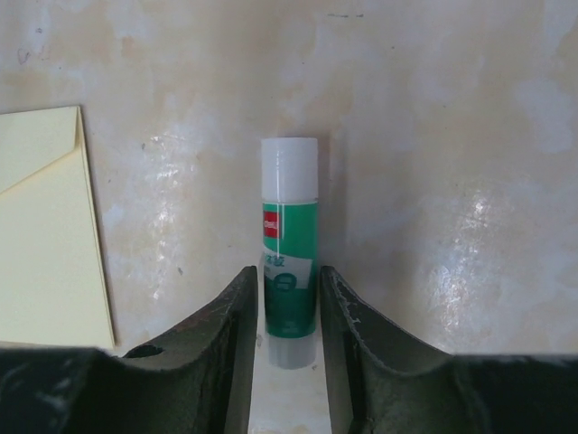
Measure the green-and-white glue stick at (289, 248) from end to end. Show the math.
True span ≈ 8.3 cm
Edges: (289, 138), (289, 368)
Span in the image = 368 − 138 = 230 px
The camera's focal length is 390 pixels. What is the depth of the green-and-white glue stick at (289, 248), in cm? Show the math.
Distance from the camera = focal length × true span ÷ span in the image = 390 × 8.3 ÷ 230 = 14.1 cm
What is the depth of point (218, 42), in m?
0.146
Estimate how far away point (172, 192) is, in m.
0.161
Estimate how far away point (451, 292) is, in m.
0.142
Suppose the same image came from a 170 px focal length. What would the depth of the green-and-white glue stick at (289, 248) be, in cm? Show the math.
Distance from the camera = focal length × true span ÷ span in the image = 170 × 8.3 ÷ 230 = 6.1 cm
